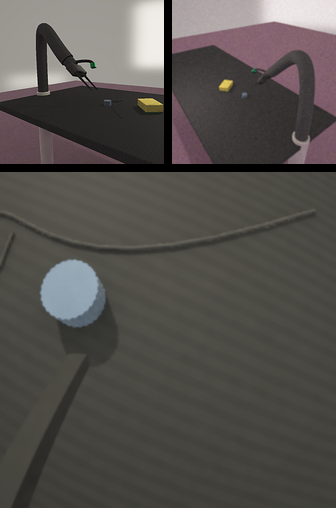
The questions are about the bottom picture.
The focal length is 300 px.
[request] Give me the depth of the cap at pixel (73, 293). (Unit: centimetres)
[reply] 17.0 cm
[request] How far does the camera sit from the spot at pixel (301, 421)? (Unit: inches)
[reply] 7.2 in
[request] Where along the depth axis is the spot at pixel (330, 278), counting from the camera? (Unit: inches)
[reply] 7.8 in
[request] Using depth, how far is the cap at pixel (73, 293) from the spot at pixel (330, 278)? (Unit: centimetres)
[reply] 18.3 cm
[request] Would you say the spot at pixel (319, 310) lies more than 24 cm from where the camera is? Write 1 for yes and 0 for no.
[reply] 0
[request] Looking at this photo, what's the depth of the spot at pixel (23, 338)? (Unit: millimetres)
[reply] 190 mm
